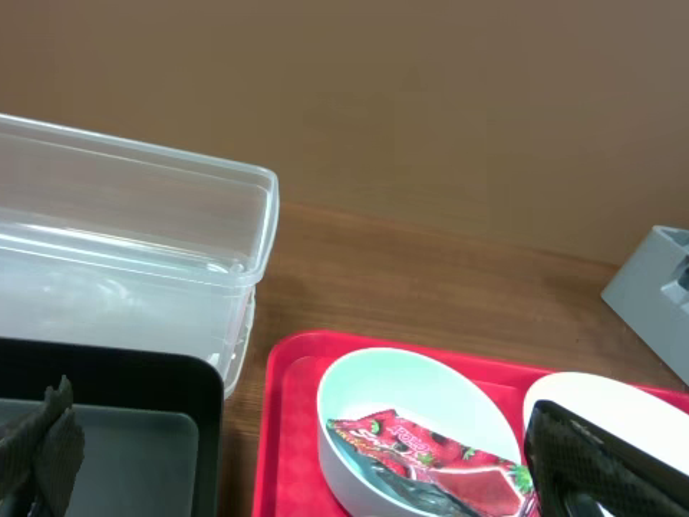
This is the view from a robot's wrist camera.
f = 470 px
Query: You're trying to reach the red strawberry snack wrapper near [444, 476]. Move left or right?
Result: right
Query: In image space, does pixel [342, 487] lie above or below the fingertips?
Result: below
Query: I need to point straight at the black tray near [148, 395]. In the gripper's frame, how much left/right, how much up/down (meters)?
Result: left by 0.096 meters; down by 0.131 meters
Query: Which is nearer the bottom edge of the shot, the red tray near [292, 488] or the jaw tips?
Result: the red tray near [292, 488]
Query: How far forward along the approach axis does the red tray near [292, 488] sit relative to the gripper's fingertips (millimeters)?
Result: ~112 millimeters
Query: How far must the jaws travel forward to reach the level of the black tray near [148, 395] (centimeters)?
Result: ~15.2 centimeters
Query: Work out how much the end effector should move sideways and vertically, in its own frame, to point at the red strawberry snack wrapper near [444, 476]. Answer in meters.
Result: right by 0.078 meters; down by 0.146 meters
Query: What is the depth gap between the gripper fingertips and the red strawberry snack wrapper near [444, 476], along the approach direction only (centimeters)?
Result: ~10.5 centimeters
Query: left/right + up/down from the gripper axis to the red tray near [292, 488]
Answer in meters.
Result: left by 0.006 meters; down by 0.164 meters
